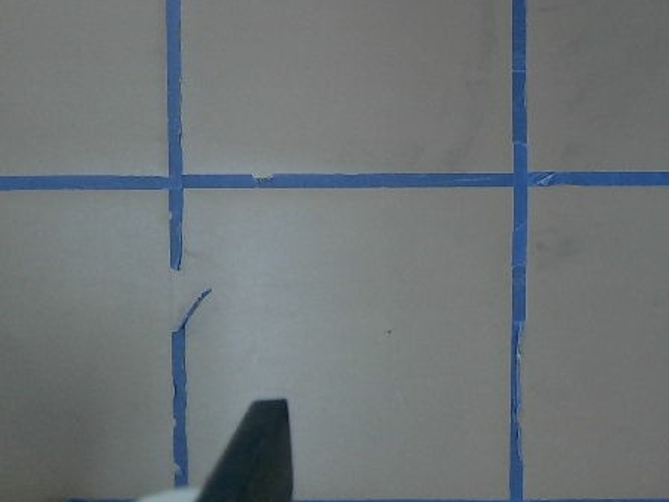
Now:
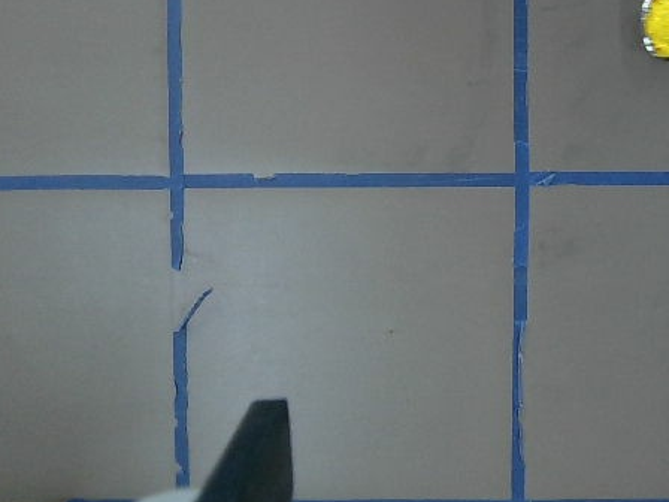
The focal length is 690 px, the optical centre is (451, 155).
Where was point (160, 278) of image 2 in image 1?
[159, 278]
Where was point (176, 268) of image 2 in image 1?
[175, 268]
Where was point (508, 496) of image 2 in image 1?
[507, 496]
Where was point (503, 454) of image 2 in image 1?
[502, 455]
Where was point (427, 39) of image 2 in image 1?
[426, 40]
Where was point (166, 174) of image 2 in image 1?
[165, 174]
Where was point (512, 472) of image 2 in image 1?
[511, 473]
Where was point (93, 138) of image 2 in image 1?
[92, 138]
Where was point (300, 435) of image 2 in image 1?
[299, 435]
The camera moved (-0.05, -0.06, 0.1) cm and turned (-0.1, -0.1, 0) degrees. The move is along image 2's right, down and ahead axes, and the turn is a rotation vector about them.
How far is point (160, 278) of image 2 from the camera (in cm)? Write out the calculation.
Match in image 1: (159, 278)
Lens distortion: small
Without the rotation = (159, 278) rotated by (0.1, 0.1, 0) degrees = (161, 277)
Parallax in x = 161 - 160 = 1 px, too small to triangulate
Depth by eye: about 50.0 cm
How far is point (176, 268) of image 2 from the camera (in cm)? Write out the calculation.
Match in image 1: (175, 268)
Lens distortion: small
Without the rotation = (175, 268) rotated by (0.1, 0.1, 0) degrees = (176, 267)
Parallax in y = 267 - 268 = -1 px, too small to triangulate
Depth by eye: about 49.9 cm
